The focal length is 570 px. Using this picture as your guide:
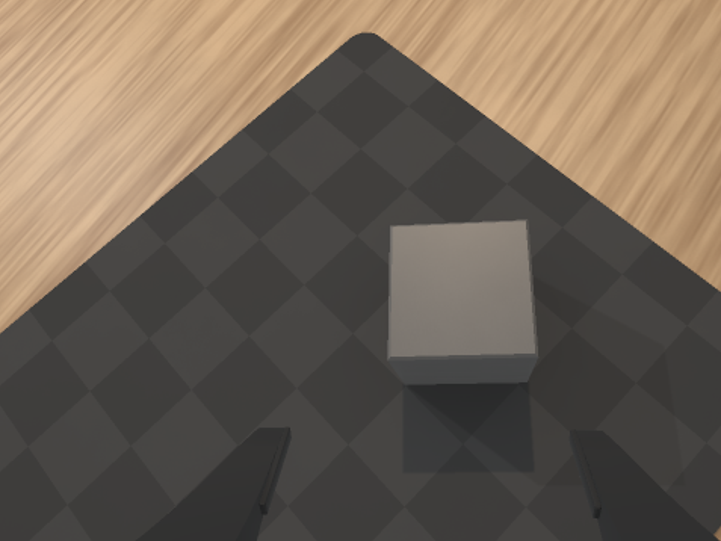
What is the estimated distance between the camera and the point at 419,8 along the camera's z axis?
371 millimetres

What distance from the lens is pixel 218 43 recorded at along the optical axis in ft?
1.284

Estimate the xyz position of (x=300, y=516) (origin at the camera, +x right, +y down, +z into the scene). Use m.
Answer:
(-0.027, 0.116, 0.271)

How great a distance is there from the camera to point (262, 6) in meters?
0.396

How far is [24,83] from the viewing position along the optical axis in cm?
40.9

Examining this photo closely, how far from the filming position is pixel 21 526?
0.297 metres

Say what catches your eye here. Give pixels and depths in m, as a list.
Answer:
- cube (461, 302): 0.230 m

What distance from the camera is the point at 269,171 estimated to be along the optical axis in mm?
344

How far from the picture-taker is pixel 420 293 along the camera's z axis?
23.5 cm

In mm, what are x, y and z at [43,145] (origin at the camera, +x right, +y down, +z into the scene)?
(-198, -78, 387)

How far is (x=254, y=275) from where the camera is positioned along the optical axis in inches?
12.65

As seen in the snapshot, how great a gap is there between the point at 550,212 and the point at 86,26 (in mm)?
341
